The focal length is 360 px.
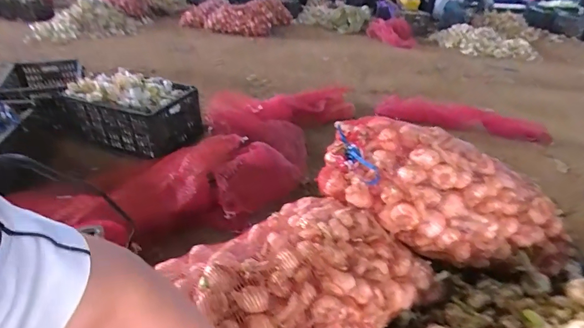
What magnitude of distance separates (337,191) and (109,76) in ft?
3.21

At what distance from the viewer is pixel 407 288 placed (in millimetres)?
692

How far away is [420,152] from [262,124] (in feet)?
2.78

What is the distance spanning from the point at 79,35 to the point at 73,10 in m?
0.18

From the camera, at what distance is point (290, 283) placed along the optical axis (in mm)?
636

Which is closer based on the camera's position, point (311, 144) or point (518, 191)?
point (518, 191)

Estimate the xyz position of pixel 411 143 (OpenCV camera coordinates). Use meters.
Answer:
(0.273, -0.048, 0.825)

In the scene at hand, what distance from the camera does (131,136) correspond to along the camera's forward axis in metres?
1.28

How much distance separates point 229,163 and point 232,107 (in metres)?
0.46

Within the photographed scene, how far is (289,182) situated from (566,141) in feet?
4.54

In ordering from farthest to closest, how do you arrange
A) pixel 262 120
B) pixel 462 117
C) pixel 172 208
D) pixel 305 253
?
pixel 462 117 → pixel 262 120 → pixel 172 208 → pixel 305 253

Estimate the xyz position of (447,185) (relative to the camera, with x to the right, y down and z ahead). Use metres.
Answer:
(0.329, 0.045, 0.763)

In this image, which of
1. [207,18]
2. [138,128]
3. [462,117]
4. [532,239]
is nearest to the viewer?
[532,239]

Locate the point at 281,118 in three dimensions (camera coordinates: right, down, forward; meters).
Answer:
(-0.047, -0.198, 1.582)

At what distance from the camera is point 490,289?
85.6 cm

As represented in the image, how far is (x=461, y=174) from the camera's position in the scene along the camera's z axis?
764mm

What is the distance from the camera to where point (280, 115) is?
1590 millimetres

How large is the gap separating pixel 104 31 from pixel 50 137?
52.14 inches

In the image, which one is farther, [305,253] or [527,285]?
[527,285]

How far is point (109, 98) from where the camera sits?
1247mm

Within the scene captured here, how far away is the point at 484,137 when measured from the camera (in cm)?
169.1

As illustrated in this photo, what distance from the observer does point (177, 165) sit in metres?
1.09
